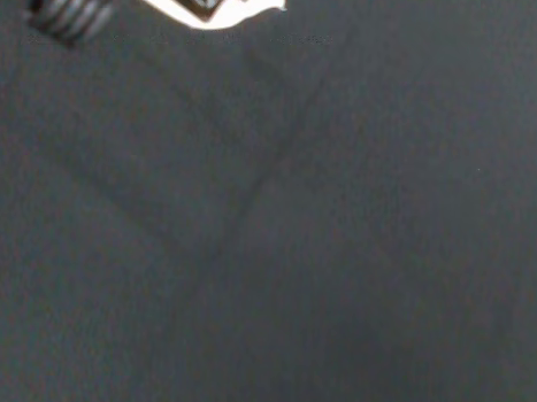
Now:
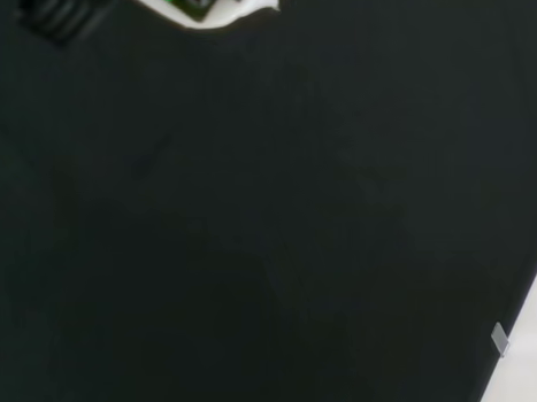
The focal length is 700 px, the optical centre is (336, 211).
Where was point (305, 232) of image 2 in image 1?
[425, 263]
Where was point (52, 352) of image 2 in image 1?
out of view
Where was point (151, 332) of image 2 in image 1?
[275, 388]
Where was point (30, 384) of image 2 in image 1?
out of view
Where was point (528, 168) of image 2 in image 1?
out of view
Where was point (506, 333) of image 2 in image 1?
out of view
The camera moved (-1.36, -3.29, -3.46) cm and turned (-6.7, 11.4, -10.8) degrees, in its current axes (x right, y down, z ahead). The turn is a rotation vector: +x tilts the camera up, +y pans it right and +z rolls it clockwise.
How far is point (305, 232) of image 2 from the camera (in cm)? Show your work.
Same point in image 1: (425, 263)
Lens distortion: small
With the camera's turn undone = (425, 263) rotated by (6.7, -11.4, 10.8) degrees = (282, 184)
Disparity in y = 184 - 232 = -48 px
Pixels from centre = 184 - 211 = -27 px
Depth = (focal length * move down - pixels from centre * move ahead) / disparity = (700 * (-3.29) - (-27) * (-3.46)) / (-48) = (-2303 - 93.42) / (-48) = -2396.42 / (-48) = 49.9 cm
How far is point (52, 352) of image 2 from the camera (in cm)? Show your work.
Same point in image 1: out of view, so can't triangulate
Estimated depth: about 35.2 cm
